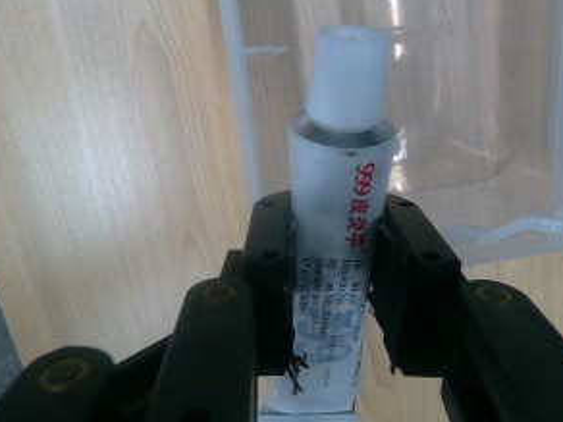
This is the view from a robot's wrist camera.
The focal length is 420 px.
**Question:** How long would a straight line from the small white tube at (338, 230) to point (120, 81) be? Roughly is fine. Write numbers in words.
**Answer:** eight inches

**Question:** How far from the camera would you say the small white tube at (338, 230) is? Roughly is fine. Write numbers in words.
**Answer:** four inches

**Question:** Camera distance of point (8, 83)? Roughly is fine. Write numbers in words.
**Answer:** nine inches

**Question:** I want to know how far point (43, 155) is from the camera. Roughly is fine. Write numbers in words.
**Answer:** ten inches

